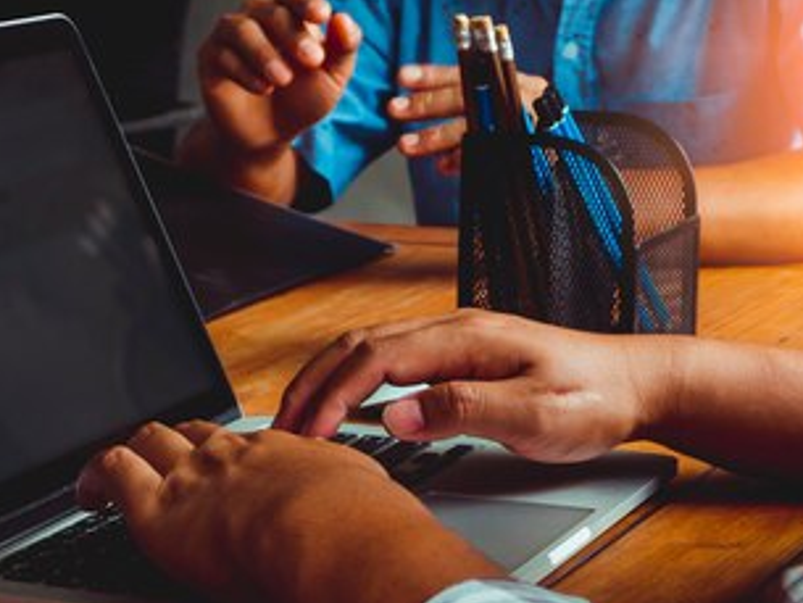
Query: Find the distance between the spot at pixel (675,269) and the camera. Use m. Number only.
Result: 1.190
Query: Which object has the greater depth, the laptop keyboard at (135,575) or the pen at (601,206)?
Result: pen
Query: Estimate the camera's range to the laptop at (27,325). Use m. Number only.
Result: 1.092
